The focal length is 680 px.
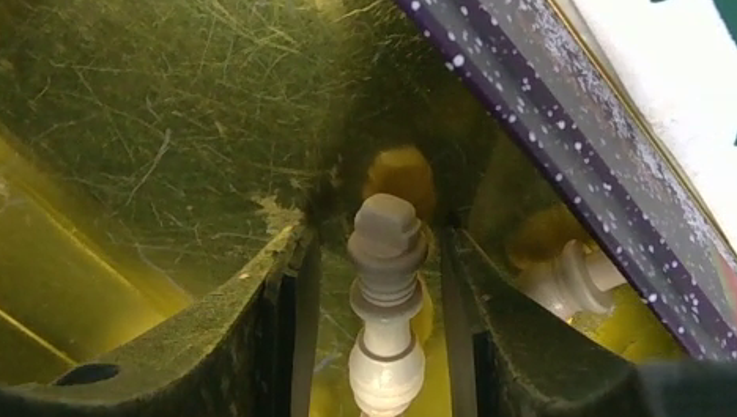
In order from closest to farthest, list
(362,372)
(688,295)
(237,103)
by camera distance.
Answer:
(688,295)
(237,103)
(362,372)

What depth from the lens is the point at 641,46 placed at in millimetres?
115

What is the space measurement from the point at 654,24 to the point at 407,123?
0.049m

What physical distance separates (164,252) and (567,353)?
0.381 ft

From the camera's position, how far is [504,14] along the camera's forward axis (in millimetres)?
82

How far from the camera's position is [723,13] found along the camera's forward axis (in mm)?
109

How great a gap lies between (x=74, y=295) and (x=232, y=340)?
0.117 m

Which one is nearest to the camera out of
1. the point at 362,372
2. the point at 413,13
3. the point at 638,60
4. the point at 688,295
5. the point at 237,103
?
the point at 413,13

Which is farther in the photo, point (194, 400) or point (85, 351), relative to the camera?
point (85, 351)

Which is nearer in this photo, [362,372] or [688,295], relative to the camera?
[688,295]

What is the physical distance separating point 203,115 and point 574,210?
89 millimetres

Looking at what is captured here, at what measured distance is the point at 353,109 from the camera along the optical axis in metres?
0.134

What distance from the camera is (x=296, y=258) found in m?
0.122

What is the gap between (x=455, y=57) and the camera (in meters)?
0.067

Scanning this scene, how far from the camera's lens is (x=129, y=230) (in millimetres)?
168

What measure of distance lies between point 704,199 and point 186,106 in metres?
0.107

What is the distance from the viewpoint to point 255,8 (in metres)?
0.124

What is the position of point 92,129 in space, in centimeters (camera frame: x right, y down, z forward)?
(-6.0, -1.7, 14.9)

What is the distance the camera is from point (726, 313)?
10.3 centimetres

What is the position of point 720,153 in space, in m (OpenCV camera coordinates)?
(0.067, -0.011, 0.127)

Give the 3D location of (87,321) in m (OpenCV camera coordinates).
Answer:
(-0.077, 0.031, 0.194)

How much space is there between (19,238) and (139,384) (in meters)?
0.127

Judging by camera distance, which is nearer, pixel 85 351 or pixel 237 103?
pixel 237 103
